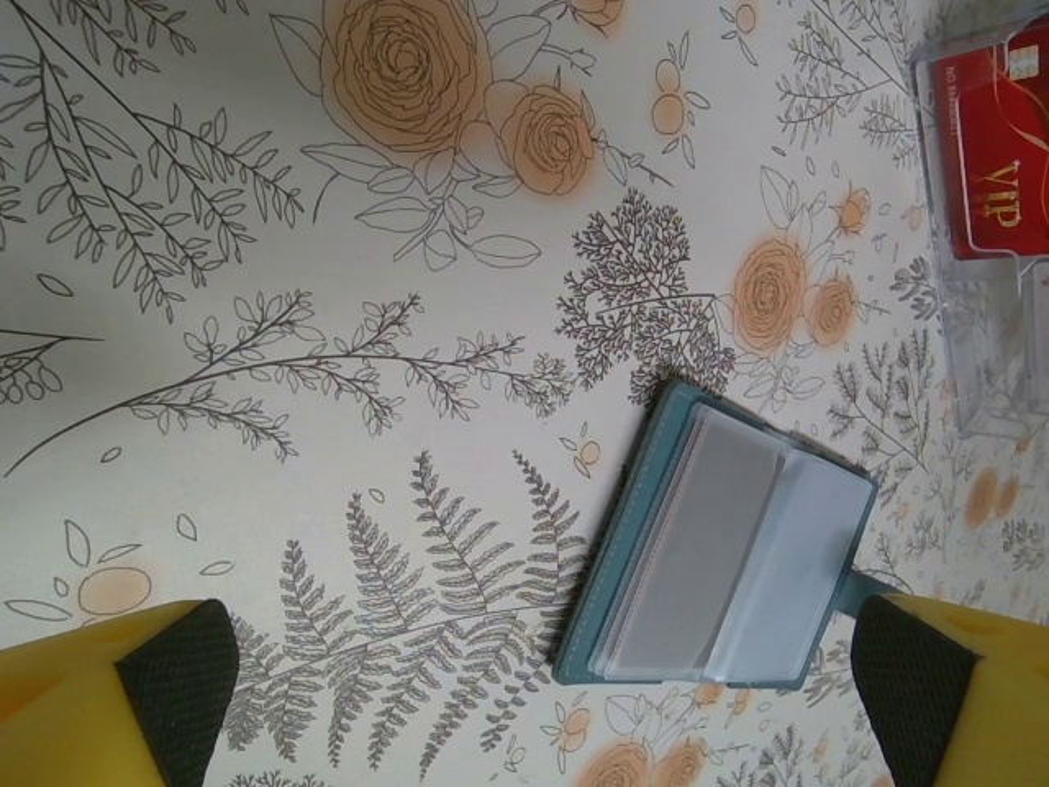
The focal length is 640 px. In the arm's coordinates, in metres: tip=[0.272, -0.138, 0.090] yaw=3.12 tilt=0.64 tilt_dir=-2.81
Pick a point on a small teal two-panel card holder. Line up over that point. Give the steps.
Small teal two-panel card holder: at (718, 577)
Going straight down, the gripper lands at: (358, 474)
Offset right in the image: about 0.125 m
Offset up in the image: about -0.066 m
Image right, in the arm's axes = (cos(yaw), sin(yaw)) = (cos(3.12), sin(3.12)) = (-1.000, 0.022)
Image up, in the arm's axes = (-sin(yaw), cos(yaw)) = (-0.022, -1.000)
Move = offset right * image right + offset up * image up = 0.125 * (-1.000, 0.022) + (-0.066) * (-0.022, -1.000) = (-0.124, 0.069) m
Goal = tip + move = (0.272, -0.138) + (-0.124, 0.069) = (0.148, -0.069) m
Distance to move = sqrt((-0.124)^2 + 0.069^2) = 0.142 m
Lined up before moving (within 0.02 m)? 0.142 >= 0.02, so no
